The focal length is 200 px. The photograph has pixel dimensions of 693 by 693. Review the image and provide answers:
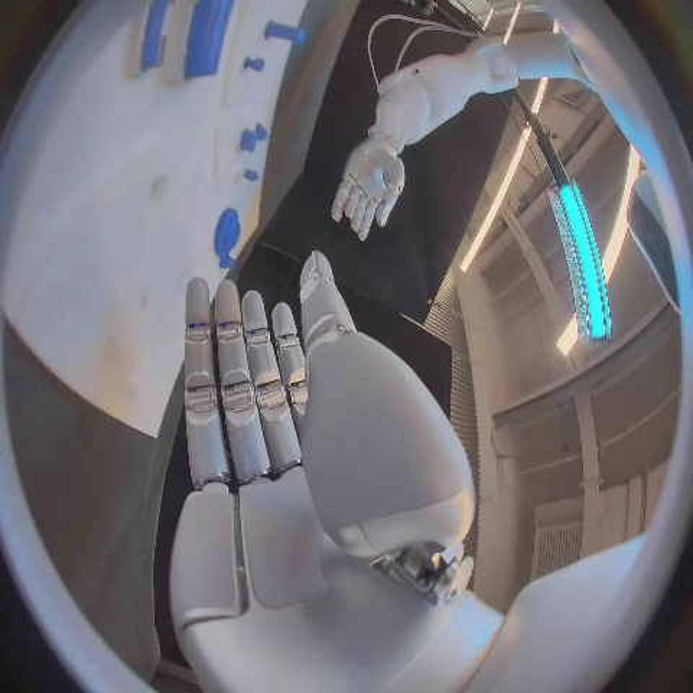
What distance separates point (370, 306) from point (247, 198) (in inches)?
28.99

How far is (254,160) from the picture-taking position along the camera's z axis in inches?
9.86

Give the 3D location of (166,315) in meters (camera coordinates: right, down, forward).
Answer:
(-0.196, -0.028, 0.170)

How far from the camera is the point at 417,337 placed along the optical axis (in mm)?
1073

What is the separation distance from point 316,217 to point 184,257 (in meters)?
0.718

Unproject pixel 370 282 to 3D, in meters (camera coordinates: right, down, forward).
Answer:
(0.159, -0.269, 1.001)

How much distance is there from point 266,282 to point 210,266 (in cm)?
50.8

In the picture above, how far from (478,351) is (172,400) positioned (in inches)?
82.25

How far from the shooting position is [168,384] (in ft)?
0.679

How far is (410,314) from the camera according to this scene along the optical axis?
1176mm

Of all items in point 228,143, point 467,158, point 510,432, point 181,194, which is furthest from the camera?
point 510,432

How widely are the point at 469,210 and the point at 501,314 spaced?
70.47 inches

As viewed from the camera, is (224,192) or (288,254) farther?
(288,254)

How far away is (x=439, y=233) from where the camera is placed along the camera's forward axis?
942 mm

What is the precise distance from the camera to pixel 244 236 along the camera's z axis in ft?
1.130

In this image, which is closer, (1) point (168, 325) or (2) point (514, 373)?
(1) point (168, 325)

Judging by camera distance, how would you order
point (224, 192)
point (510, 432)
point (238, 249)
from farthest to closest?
point (510, 432) > point (238, 249) > point (224, 192)

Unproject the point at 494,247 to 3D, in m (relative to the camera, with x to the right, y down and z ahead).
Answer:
(2.196, -1.123, 2.140)

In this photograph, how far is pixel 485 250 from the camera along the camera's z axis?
229.4 cm

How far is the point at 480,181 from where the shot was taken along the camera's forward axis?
0.789 meters

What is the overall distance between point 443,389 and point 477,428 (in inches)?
22.56

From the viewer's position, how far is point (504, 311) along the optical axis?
1.982 metres

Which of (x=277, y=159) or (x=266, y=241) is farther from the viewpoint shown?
(x=266, y=241)
